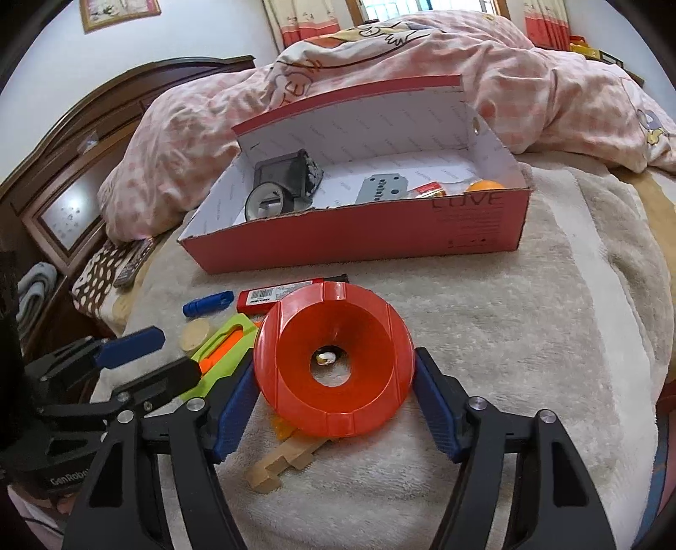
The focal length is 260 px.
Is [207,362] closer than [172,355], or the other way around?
[207,362]

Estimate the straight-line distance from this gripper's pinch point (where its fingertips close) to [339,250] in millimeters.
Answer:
80

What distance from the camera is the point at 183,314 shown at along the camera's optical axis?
0.681 feet

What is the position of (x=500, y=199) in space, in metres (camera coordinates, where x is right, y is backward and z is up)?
(0.093, -0.123, 0.049)

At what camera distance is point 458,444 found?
0.200 ft

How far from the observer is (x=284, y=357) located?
0.108 m

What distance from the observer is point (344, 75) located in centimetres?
26.3

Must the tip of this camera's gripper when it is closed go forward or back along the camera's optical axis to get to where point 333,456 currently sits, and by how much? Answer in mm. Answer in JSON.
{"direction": "back", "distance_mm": 29}

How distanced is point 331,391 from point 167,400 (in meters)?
0.085

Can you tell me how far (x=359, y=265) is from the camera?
184mm

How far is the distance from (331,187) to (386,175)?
0.061m

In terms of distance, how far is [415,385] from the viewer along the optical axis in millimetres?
103

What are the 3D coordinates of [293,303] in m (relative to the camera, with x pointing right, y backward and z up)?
(-0.020, -0.116, -0.009)

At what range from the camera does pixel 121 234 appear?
40.1 cm

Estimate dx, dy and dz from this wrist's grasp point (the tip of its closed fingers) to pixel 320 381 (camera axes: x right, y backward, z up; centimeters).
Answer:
(-1.1, -0.3, -1.5)

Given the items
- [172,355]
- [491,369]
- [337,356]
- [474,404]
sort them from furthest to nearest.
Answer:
[172,355] → [337,356] → [491,369] → [474,404]

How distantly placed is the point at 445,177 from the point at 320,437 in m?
0.234

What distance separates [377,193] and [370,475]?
207mm

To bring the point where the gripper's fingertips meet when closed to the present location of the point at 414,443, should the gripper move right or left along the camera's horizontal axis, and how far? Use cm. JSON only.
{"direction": "right", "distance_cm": 3.3}

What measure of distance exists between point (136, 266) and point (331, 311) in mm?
424

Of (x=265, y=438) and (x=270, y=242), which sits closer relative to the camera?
(x=265, y=438)

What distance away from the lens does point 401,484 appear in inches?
3.29

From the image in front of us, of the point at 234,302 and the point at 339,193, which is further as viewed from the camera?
the point at 339,193

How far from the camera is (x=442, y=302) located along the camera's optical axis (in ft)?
0.472

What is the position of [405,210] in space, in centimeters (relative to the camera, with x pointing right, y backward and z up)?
(3.9, -14.4, 4.3)

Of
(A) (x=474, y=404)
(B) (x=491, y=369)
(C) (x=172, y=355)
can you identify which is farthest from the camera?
(C) (x=172, y=355)

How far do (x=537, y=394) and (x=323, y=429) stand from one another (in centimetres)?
10.2
